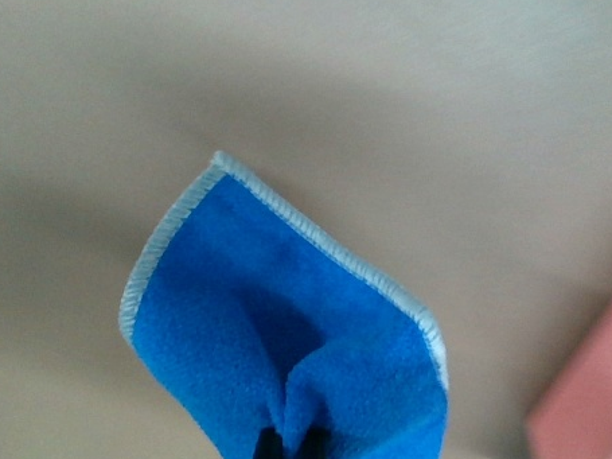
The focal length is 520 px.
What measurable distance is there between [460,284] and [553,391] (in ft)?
0.346

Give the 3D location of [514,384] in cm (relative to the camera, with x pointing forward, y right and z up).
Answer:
(36.2, 15.1, -11.2)

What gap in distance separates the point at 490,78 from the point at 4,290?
0.369 metres

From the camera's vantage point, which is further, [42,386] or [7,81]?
[42,386]

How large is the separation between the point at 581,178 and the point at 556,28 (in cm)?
8.8

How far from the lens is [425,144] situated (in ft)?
1.040

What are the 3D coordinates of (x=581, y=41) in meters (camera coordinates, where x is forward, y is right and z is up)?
(0.286, 0.153, 0.104)

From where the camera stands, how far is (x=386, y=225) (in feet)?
1.106

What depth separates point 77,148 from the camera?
34.9cm

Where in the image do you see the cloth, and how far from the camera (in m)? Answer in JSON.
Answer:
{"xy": [299, 330], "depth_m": 0.263}

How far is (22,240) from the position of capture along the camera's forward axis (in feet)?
1.242

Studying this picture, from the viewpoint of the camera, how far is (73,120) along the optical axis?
34.3 cm

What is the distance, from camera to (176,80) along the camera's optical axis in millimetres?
326

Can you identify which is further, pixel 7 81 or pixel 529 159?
pixel 7 81

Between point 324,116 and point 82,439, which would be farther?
point 82,439

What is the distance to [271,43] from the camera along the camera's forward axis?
31.1cm

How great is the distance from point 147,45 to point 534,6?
22.2cm

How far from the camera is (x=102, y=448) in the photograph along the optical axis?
1.431 ft
